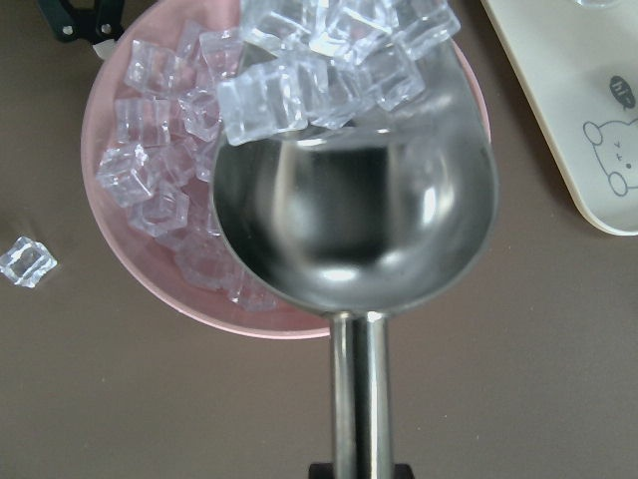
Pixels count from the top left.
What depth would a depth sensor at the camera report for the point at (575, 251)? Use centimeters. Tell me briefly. 32.0 cm from the camera.
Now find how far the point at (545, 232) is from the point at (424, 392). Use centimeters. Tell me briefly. Around 14.1 cm, point to point.
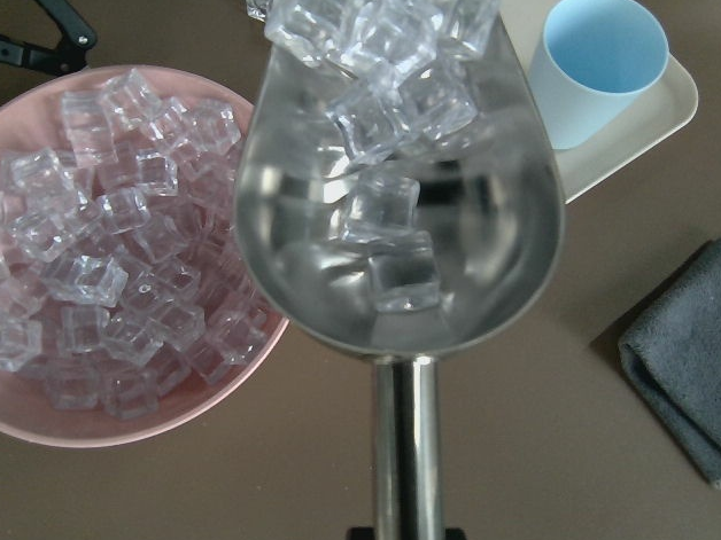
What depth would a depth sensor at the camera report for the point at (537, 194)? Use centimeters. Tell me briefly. 15.0 cm from the camera.
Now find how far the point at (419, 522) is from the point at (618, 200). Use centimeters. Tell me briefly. Around 34.5 cm, point to point.
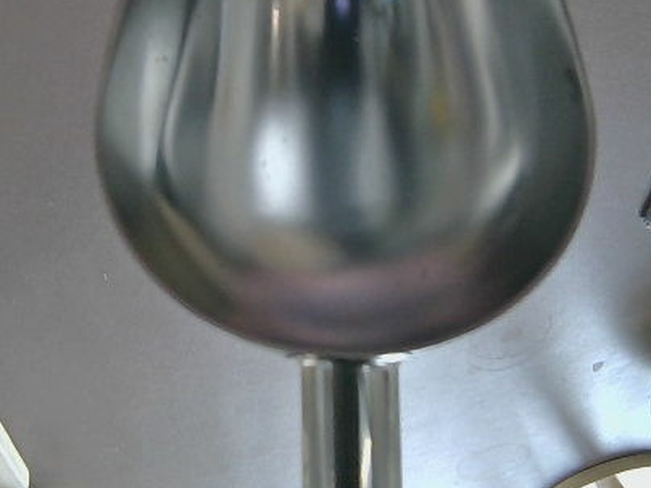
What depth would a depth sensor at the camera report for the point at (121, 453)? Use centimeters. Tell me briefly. 53.4 cm from the camera.
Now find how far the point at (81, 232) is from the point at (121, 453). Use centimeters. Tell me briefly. Around 23.0 cm, point to point.
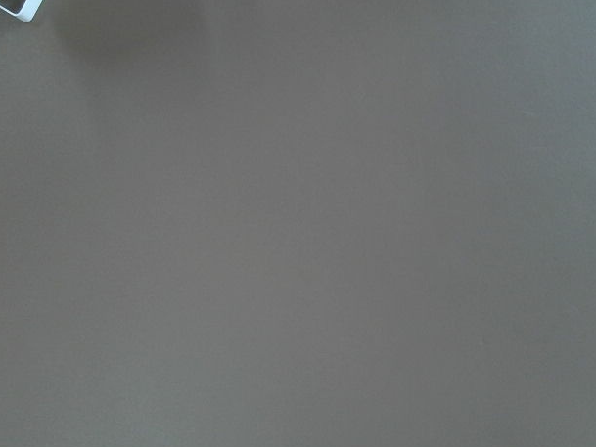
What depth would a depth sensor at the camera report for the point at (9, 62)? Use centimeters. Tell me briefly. 37.0 cm from the camera.
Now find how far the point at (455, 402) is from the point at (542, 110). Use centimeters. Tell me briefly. Around 24.6 cm, point to point.
